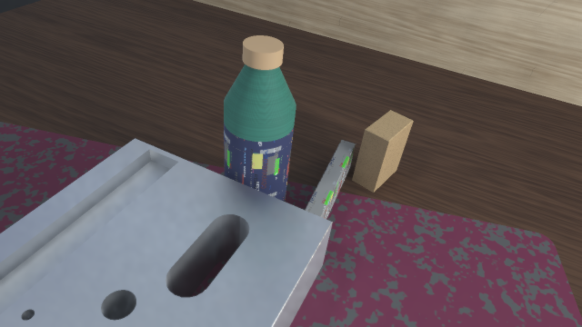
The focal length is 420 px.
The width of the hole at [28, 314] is 0.7 cm.
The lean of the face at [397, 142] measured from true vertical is 0°.
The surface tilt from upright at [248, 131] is 0°.
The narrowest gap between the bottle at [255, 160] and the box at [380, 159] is 8.2 cm.
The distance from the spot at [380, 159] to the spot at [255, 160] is 14.0 cm.
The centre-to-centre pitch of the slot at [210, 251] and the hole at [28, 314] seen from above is 11.3 cm.
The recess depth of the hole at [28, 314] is 0.8 cm.
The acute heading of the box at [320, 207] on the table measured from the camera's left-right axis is 68°.
